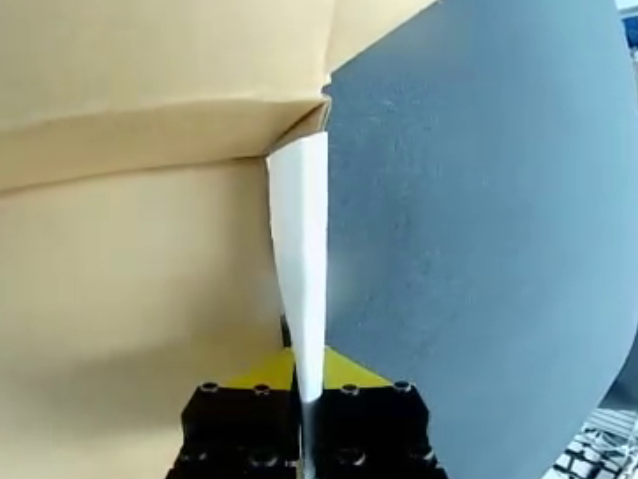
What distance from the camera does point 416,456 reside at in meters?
0.064

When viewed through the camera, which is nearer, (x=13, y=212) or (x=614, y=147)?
(x=13, y=212)

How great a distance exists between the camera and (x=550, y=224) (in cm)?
18.2

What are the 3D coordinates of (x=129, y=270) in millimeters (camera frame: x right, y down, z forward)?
(-54, 9, 96)

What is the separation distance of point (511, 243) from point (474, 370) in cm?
6.3

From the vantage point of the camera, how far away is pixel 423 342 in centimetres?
13.9

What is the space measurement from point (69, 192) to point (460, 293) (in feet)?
0.478

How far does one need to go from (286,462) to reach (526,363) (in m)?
0.177

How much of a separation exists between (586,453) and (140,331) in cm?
215.0

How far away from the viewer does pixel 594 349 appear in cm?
25.4

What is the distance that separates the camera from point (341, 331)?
4.73 inches

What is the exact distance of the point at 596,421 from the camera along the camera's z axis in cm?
126.9

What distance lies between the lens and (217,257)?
4.13 inches

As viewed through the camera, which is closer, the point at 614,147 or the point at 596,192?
the point at 596,192

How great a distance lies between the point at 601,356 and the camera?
0.892ft

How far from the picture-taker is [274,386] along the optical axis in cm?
8.6

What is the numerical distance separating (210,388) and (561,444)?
0.345 metres

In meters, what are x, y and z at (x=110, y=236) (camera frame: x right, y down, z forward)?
(-0.058, 0.000, 0.092)

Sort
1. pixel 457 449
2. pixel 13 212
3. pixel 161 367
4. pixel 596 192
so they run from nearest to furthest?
pixel 13 212 < pixel 161 367 < pixel 457 449 < pixel 596 192

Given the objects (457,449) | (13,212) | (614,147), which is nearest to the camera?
(13,212)

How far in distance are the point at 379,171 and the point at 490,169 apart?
0.206ft

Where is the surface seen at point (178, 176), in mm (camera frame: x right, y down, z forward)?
(-39, -17, 99)

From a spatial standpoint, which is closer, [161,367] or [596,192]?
[161,367]
